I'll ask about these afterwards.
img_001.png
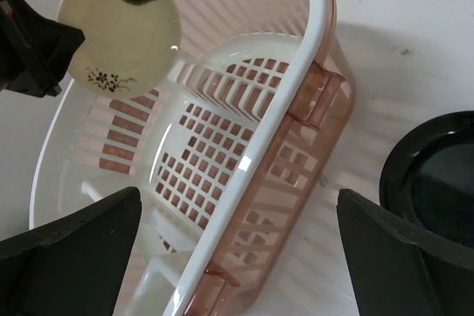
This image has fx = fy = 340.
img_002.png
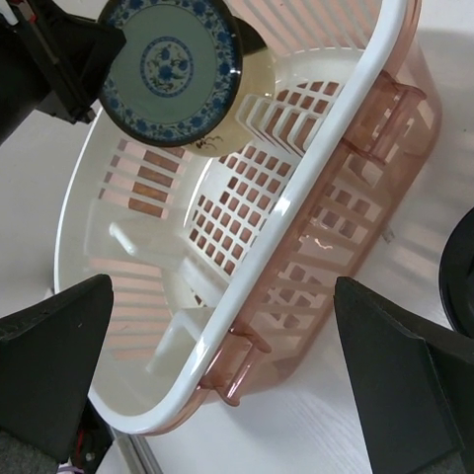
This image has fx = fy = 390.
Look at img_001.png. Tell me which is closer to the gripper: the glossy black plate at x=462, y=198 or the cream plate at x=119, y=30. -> The glossy black plate
